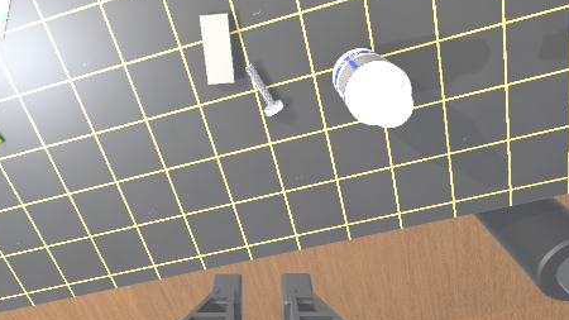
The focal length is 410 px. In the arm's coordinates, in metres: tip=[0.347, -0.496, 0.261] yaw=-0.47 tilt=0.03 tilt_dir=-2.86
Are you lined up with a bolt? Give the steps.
Bolt: at (264, 92)
Spot straight below the gripper: (264, 97)
Offset right in the image ≈ 0.000 m
Offset up in the image ≈ 0.004 m
Image right, in the arm's axes = (cos(yaw), sin(yaw)) = (cos(-0.47), sin(-0.47)) = (0.892, -0.453)
Image up, in the arm's axes = (-sin(yaw), cos(yaw)) = (0.453, 0.892)
Move = offset right × image right + offset up × image up = 0.000 × (0.892, -0.453) + 0.004 × (0.453, 0.892) = (0.002, 0.004) m
New position = tip + move = (0.347, -0.496) + (0.002, 0.004) = (0.349, -0.492) m
Distance to move = √(0.002² + 0.004²) = 0.004 m
Lined up (within 0.02 m)? 0.004 < 0.02, so yes
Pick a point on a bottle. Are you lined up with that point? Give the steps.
Bottle: at (373, 89)
Spot straight below the gripper: (264, 97)
Offset right in the image ≈ 0.080 m
Offset up in the image ≈ 0.028 m
Image right, in the arm's axes = (cos(yaw), sin(yaw)) = (cos(-0.47), sin(-0.47)) = (0.892, -0.453)
Image up, in the arm's axes = (-sin(yaw), cos(yaw)) = (0.453, 0.892)
Move = offset right × image right + offset up × image up = 0.080 × (0.892, -0.453) + 0.028 × (0.453, 0.892) = (0.084, -0.011) m
New position = tip + move = (0.347, -0.496) + (0.084, -0.011) = (0.431, -0.507) m
Distance to move = √(0.084² + (-0.011)²) = 0.085 m
Lined up (within 0.02 m)? 0.085 ≥ 0.02, so no
